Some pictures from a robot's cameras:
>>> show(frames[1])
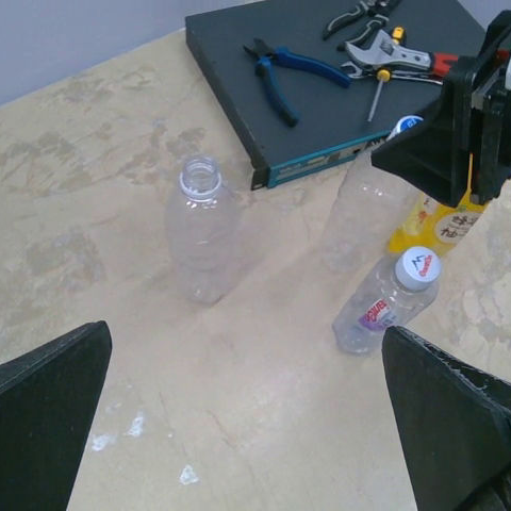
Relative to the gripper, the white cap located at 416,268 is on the right.
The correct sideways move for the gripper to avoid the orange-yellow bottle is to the left.
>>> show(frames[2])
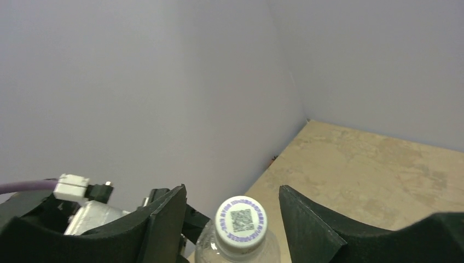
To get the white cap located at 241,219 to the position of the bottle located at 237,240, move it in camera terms 2 mm to the left, 8 mm down and 7 mm back.
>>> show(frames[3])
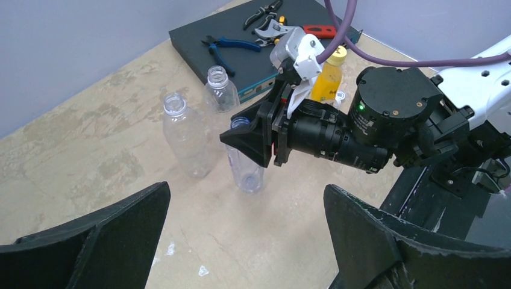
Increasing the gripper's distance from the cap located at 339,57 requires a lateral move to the left.
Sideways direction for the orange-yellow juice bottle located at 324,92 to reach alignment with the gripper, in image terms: left.
